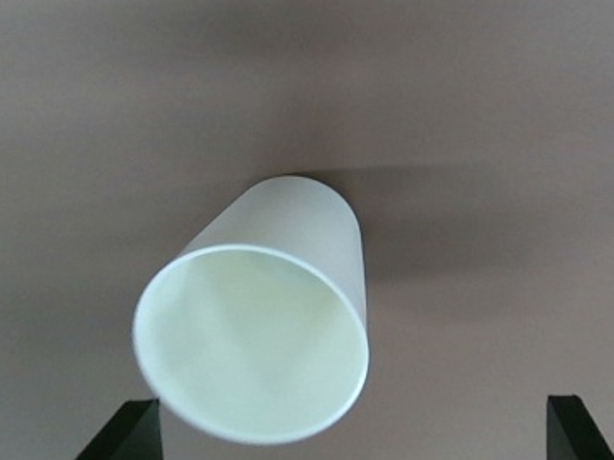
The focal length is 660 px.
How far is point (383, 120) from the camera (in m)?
0.260
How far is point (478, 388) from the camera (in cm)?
30.7
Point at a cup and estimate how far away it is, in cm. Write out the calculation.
Position in the image: (252, 351)
Opposite edges: (241, 196), (257, 444)
Size in the image = √((257 − 241)² + (444 − 196)²) = 249 px
True size ≈ 8.8 cm
Depth = focal length × true size / size in the image = 660 × 8.8 / 249 = 23.3 cm
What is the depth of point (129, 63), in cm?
25.5
